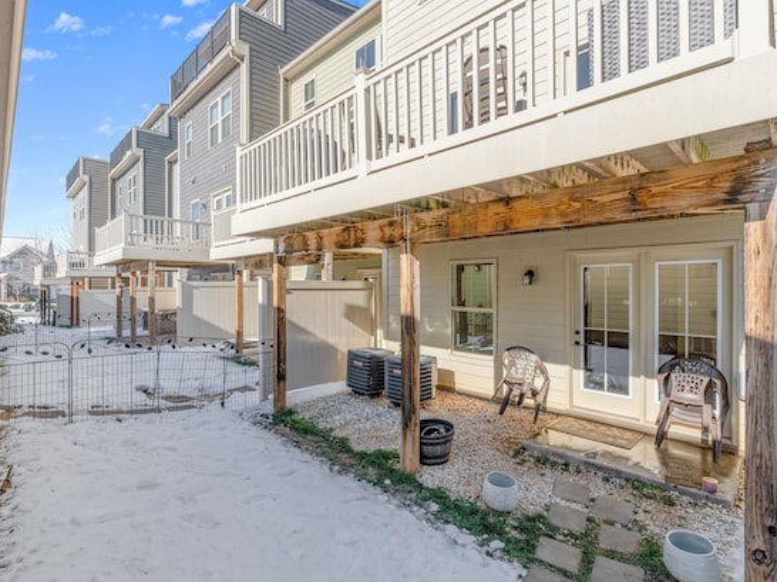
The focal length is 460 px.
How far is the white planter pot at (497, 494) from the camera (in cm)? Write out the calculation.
Edge pixels: (500, 471), (500, 511)
True size ≈ 31.3 cm
Size in the image = 511 - 471 = 40 px
Depth = focal length × true size / size in the image = 460 × 31.3 / 40 = 359.9 cm
